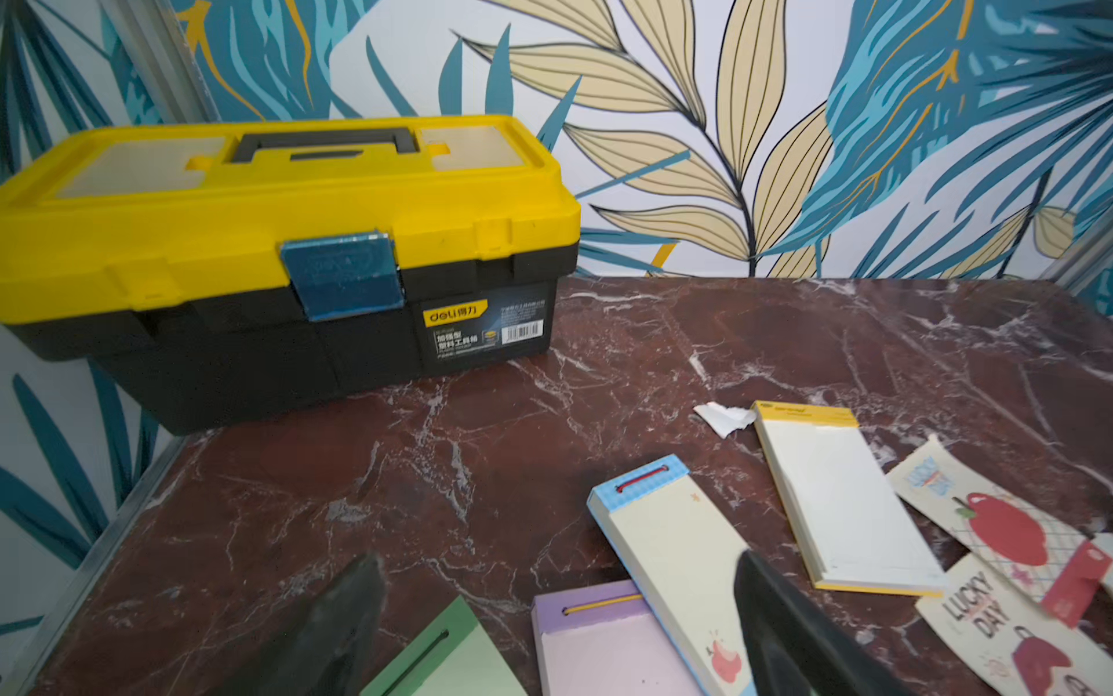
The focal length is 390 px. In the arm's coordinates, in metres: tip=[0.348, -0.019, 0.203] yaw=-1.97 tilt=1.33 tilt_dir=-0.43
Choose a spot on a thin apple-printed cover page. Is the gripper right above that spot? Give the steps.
Thin apple-printed cover page: pixel (1006, 535)
Going straight down, the gripper lands: below the picture
Error right in the picture ≈ 0.374 m
Error up in the picture ≈ 0.099 m
Picture right, in the arm's axes = (cos(yaw), sin(yaw)) = (cos(-1.97), sin(-1.97)) = (-0.389, -0.921)
Picture up, in the arm's axes = (-sin(yaw), cos(yaw)) = (0.921, -0.389)
Move = error right × picture right + error up × picture up = 0.374 × (-0.389, -0.921) + 0.099 × (0.921, -0.389) = (-0.054, -0.383) m
New position = tip + move = (0.348, -0.019) + (-0.054, -0.383) = (0.294, -0.402) m
Distance to move = √((-0.054)² + (-0.383)²) = 0.387 m
Lined up (within 0.02 m)? 0.387 ≥ 0.02, so no
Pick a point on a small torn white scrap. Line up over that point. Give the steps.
Small torn white scrap: pixel (728, 419)
Going straight down, the gripper lands: below the picture
Error right in the picture ≈ 0.185 m
Error up in the picture ≈ 0.201 m
Picture right, in the arm's axes = (cos(yaw), sin(yaw)) = (cos(-1.97), sin(-1.97)) = (-0.389, -0.921)
Picture up, in the arm's axes = (-sin(yaw), cos(yaw)) = (0.921, -0.389)
Move = error right × picture right + error up × picture up = 0.185 × (-0.389, -0.921) + 0.201 × (0.921, -0.389) = (0.113, -0.249) m
New position = tip + move = (0.348, -0.019) + (0.113, -0.249) = (0.461, -0.268) m
Distance to move = √(0.113² + (-0.249)²) = 0.273 m
Already lined up (within 0.02 m)? 0.273 ≥ 0.02, so no
